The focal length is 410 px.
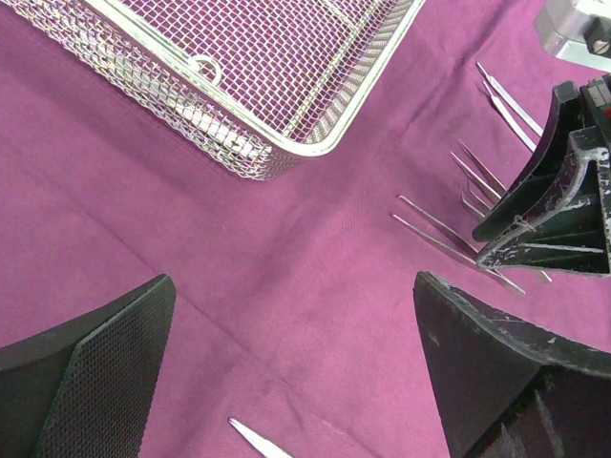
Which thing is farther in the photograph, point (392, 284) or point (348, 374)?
point (392, 284)

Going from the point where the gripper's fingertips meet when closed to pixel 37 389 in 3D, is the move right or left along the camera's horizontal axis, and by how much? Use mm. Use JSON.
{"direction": "left", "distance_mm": 41}

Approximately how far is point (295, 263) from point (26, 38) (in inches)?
7.87

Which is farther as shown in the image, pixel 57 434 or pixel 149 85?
pixel 149 85

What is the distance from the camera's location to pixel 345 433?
0.815 ft

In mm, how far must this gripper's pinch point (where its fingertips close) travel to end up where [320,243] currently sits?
123

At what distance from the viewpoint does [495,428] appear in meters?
0.09

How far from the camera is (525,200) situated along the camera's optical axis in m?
0.28

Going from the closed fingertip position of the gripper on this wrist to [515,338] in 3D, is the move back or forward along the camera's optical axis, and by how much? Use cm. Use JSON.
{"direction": "back", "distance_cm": 6.2}

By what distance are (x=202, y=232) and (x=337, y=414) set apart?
136mm

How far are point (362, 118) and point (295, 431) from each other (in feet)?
0.72

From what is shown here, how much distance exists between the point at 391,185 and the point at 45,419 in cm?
27.1

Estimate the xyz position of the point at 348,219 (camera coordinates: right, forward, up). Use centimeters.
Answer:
(3.0, 28.5, 0.6)

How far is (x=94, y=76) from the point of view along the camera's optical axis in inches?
9.19

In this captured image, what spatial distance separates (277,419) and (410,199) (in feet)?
0.59

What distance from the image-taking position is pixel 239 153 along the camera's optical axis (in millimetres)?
223

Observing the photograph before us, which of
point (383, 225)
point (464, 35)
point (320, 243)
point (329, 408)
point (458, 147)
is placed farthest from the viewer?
point (464, 35)

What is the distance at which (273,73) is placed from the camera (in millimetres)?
289

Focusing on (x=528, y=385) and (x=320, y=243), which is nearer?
(x=528, y=385)

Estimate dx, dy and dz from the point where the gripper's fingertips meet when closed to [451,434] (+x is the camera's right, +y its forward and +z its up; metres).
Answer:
(0.044, -0.035, -0.038)

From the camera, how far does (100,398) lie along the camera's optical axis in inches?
3.56

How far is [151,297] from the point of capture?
122mm

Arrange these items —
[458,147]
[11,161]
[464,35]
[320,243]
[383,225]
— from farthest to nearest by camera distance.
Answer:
[464,35], [458,147], [383,225], [320,243], [11,161]

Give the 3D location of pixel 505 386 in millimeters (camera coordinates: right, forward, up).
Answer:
(41, 85, -32)

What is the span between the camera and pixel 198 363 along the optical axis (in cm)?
22.2

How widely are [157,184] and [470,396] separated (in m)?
0.20

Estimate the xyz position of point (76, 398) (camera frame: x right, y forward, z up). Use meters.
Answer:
(-0.046, 0.081, -0.034)
